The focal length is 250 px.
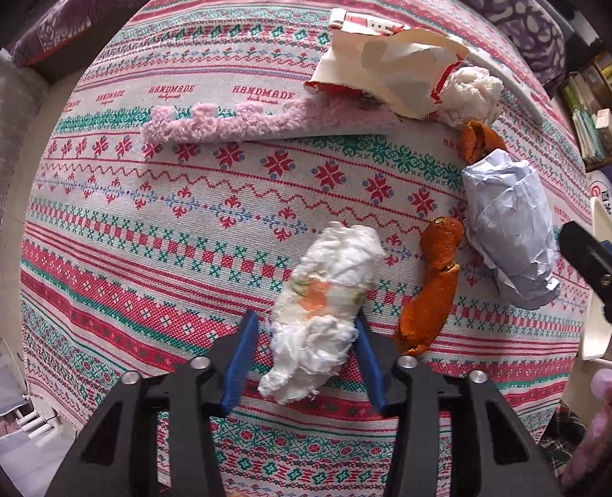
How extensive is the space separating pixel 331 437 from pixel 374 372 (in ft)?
0.280

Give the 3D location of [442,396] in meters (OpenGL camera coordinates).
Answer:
(0.046, -0.049, -0.062)

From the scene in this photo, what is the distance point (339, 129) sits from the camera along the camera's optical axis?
12.0cm

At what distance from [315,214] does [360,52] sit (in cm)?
9.8

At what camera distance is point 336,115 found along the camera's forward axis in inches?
4.62

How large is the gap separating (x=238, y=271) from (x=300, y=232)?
0.123 ft

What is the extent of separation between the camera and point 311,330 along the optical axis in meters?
0.096

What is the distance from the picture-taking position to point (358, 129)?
0.121 m

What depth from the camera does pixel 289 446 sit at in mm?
117

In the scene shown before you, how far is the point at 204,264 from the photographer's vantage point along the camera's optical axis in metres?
0.122

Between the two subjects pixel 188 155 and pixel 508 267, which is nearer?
pixel 508 267

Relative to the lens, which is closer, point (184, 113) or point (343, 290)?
point (343, 290)

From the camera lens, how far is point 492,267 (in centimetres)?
10.7

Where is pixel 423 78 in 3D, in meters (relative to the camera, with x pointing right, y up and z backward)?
(0.062, 0.090, -0.095)

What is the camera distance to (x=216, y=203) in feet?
0.406

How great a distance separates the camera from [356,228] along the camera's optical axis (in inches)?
4.27

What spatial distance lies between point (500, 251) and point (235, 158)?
6.02 inches

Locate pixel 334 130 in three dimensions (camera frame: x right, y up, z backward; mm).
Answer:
(15, 63, -120)

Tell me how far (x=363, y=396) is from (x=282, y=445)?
0.062 metres

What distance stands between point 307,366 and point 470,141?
0.487 ft
